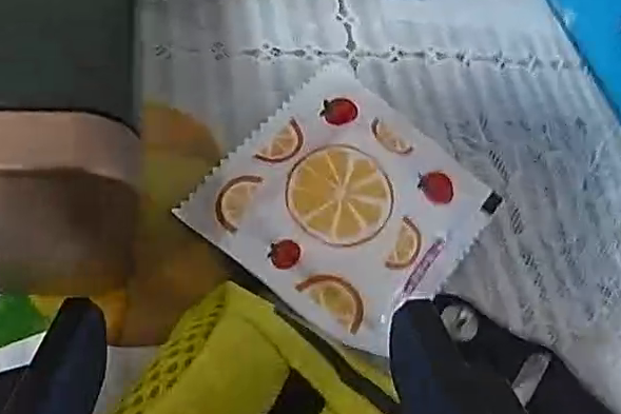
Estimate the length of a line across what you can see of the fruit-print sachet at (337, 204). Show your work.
Real size ~ 6.2 cm
Opposite edges: (252, 134), (439, 288)
Apparent size = sqrt((439 - 252)**2 + (288 - 134)**2) = 242 px
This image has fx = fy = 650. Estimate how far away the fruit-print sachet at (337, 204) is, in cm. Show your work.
Depth = focal length * real size / apparent size = 650 * 6.2 / 242 = 16.7 cm
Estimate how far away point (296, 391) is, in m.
0.131
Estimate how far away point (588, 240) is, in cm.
17.5
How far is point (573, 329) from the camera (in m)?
0.158
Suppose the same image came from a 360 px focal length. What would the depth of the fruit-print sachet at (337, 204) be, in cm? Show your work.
Depth = focal length * real size / apparent size = 360 * 6.2 / 242 = 9.2 cm
